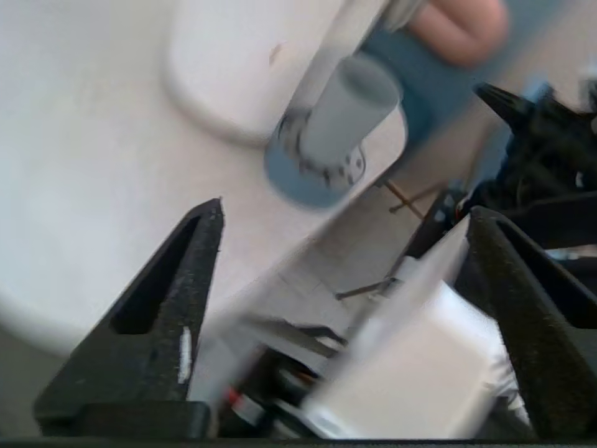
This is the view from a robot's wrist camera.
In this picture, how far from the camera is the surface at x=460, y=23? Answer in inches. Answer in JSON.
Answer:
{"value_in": 44.8}
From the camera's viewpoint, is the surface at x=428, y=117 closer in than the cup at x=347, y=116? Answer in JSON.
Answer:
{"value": false}
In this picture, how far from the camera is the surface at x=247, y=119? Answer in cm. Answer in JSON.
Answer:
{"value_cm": 47.6}
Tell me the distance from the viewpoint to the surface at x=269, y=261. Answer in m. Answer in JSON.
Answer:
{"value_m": 0.452}
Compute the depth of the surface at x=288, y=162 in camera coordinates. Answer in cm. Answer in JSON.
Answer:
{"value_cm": 47.8}
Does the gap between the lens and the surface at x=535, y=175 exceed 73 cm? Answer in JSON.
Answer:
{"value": false}
